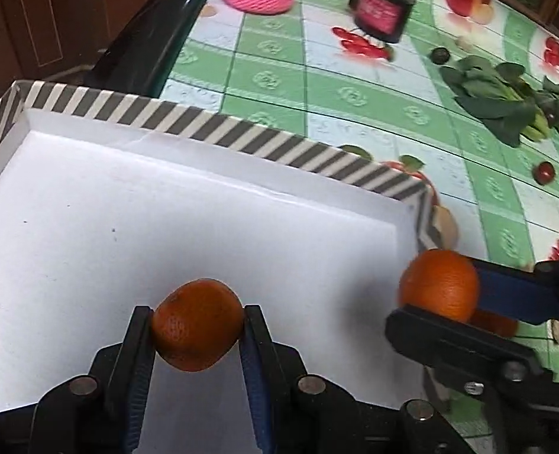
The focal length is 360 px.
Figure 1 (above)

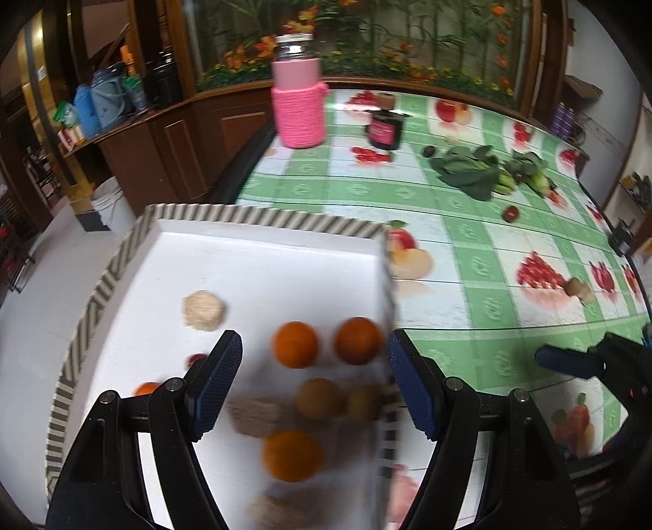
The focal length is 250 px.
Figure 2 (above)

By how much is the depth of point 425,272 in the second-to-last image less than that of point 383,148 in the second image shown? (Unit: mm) 245
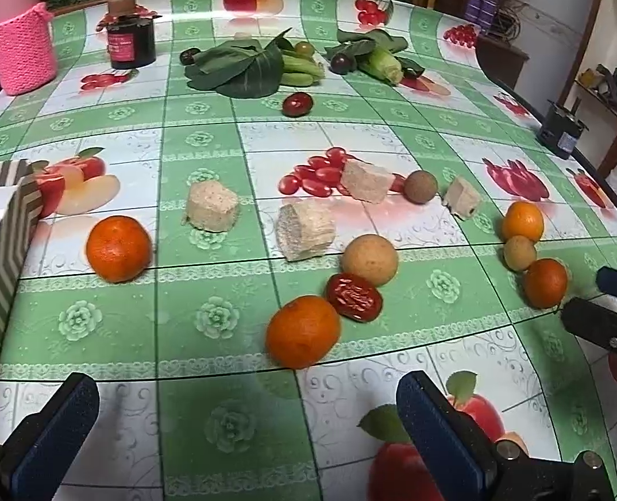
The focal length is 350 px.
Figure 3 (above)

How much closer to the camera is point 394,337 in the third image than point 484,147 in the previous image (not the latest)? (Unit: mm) 159
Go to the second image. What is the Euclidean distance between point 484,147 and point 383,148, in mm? 187
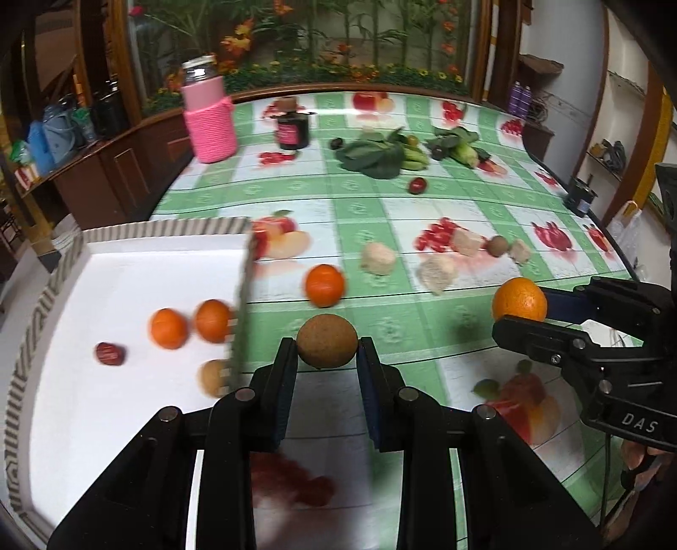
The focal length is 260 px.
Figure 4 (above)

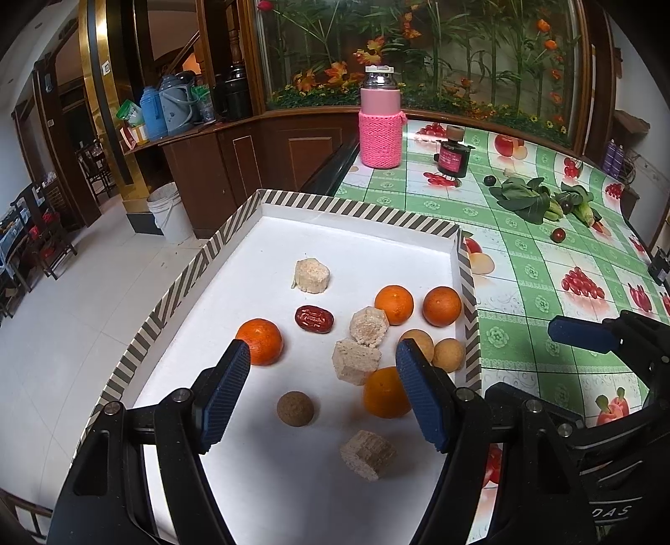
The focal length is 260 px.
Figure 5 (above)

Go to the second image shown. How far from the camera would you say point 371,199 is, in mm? 276
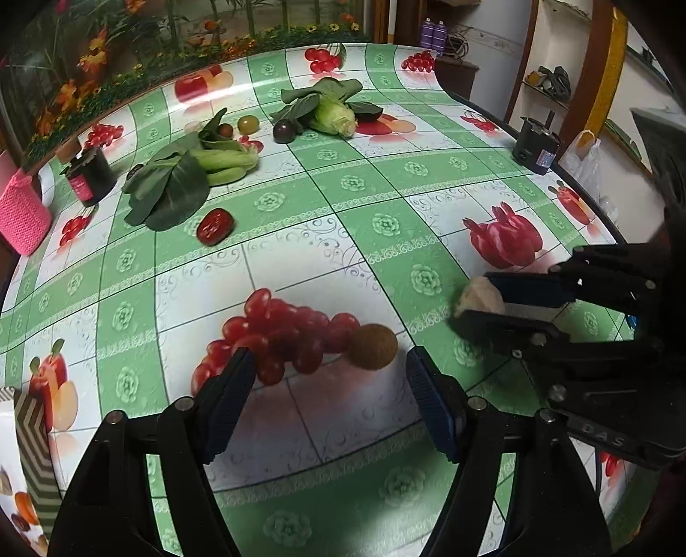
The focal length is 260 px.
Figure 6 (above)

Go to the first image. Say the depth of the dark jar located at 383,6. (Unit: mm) 316
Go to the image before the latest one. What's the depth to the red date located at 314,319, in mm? 184
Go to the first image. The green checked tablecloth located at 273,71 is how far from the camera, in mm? 267
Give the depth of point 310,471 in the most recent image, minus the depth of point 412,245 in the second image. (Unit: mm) -132
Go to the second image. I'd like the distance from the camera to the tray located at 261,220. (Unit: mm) 208
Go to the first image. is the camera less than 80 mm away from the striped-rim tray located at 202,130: no
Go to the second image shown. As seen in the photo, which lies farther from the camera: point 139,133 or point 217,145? point 217,145
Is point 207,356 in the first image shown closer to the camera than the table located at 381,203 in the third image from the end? yes
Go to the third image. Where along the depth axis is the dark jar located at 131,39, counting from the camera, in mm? 308
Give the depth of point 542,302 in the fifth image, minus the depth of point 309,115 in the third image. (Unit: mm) -97
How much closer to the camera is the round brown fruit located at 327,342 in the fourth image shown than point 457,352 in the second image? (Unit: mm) 53
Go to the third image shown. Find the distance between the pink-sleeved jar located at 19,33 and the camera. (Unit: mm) 232
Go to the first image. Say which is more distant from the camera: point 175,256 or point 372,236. point 372,236
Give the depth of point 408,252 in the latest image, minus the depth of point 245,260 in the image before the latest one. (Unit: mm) -79
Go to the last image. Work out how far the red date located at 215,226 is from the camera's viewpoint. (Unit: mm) 159
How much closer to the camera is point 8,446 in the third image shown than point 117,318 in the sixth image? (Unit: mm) 87
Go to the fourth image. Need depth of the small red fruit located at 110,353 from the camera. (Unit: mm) 145
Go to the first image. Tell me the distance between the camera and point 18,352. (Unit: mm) 112
